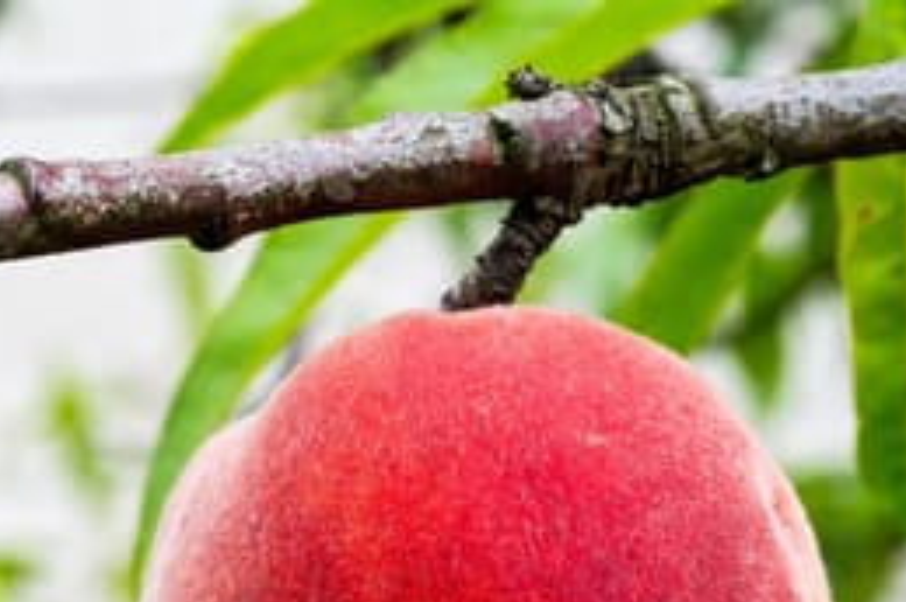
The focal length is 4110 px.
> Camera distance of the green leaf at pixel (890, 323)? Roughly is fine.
47 cm
